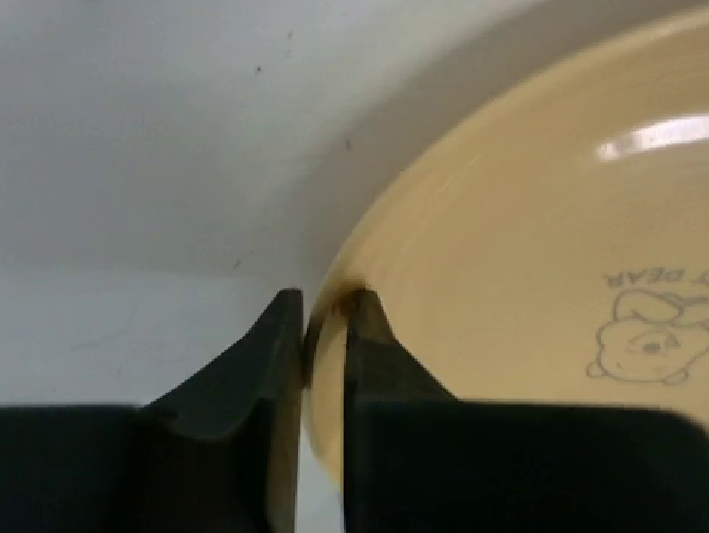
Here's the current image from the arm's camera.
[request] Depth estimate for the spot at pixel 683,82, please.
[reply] Estimated at 11.7 cm.
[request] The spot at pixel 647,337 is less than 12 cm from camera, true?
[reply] Nope.
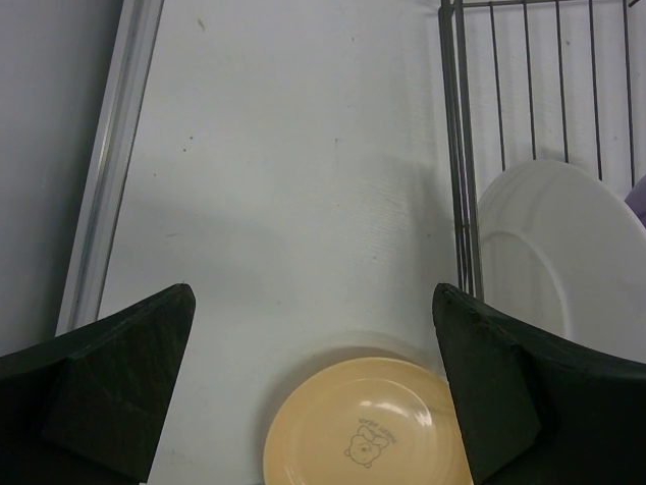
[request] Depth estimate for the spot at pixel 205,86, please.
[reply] Estimated at 36.1 cm.
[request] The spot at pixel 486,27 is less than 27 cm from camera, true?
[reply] Nope.
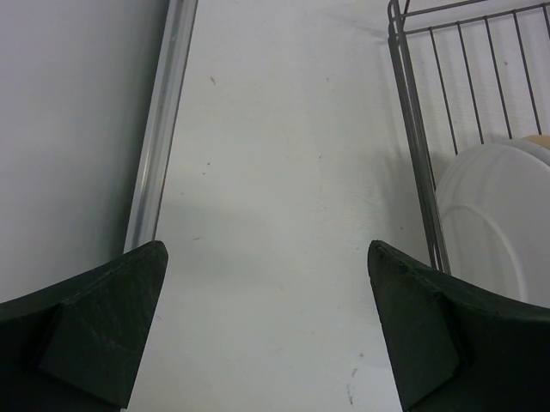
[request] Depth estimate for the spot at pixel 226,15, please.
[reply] Estimated at 40.1 cm.
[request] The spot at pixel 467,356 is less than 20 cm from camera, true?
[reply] Yep.
